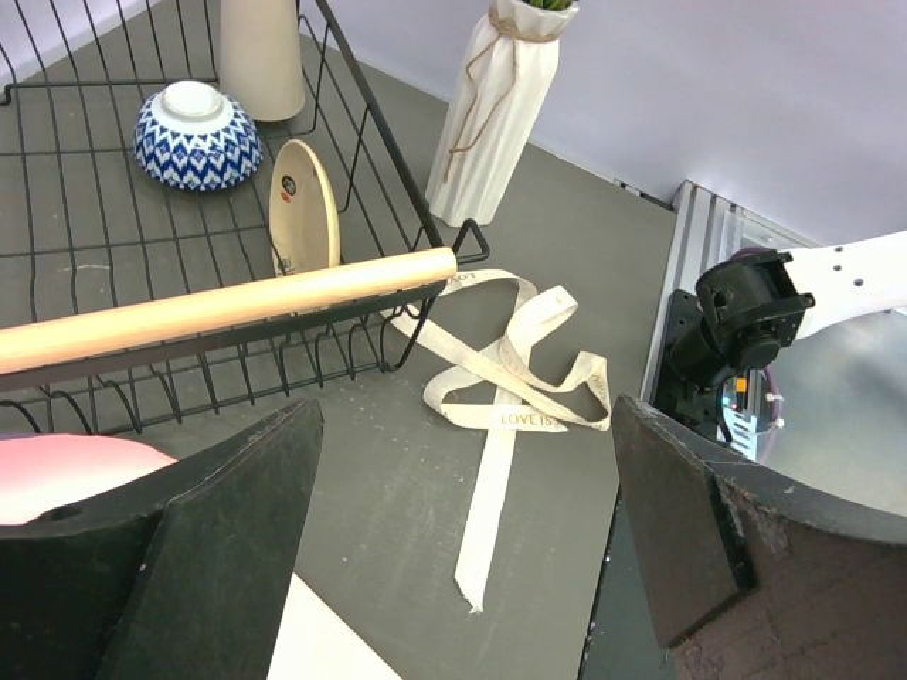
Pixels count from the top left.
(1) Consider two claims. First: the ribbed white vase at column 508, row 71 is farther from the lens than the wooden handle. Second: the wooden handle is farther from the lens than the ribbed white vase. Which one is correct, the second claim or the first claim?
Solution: the first claim
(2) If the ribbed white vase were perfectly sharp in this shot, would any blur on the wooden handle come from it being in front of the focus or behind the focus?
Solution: in front of the focus
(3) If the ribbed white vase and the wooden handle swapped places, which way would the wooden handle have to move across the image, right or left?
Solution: right
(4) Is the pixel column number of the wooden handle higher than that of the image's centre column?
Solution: no
